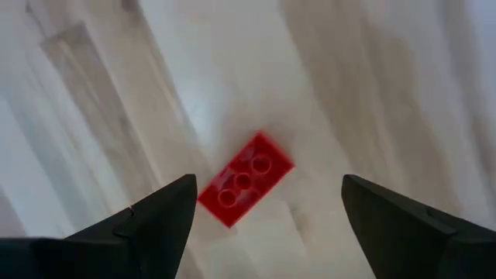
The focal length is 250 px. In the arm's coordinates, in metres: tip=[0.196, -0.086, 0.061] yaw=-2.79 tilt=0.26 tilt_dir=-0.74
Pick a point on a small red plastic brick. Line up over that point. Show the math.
Small red plastic brick: pixel (244, 178)
Spot straight below the gripper: (275, 161)
Offset right in the image ≈ -0.020 m
Offset up in the image ≈ -0.012 m
Image right, in the arm's axes = (cos(yaw), sin(yaw)) = (cos(-2.79), sin(-2.79)) = (-0.939, -0.344)
Image up, in the arm's axes = (-sin(yaw), cos(yaw)) = (0.344, -0.939)
Move = offset right × image right + offset up × image up = -0.020 × (-0.939, -0.344) + (-0.012) × (0.344, -0.939) = (0.015, 0.018) m
Target = tip + move = (0.196, -0.086) + (0.015, 0.018) = (0.211, -0.068) m
Length of the move = √(0.015² + 0.018²) = 0.023 m
Lined up to begin with (within 0.02 m)? 0.023 ≥ 0.02, so no
